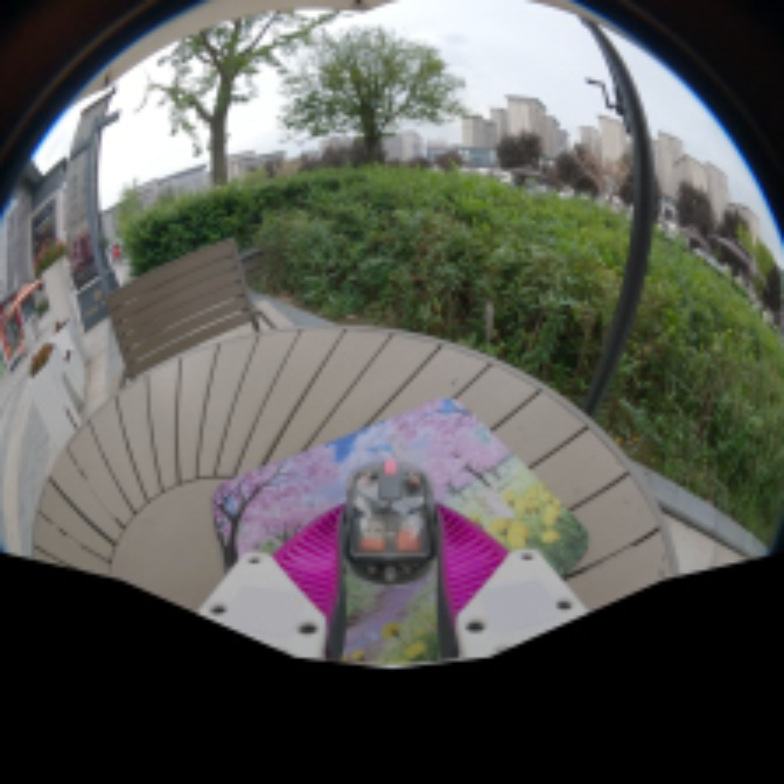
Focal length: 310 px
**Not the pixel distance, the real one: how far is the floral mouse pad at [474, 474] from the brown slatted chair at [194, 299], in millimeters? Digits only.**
947

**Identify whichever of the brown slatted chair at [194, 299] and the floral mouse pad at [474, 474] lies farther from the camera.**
brown slatted chair

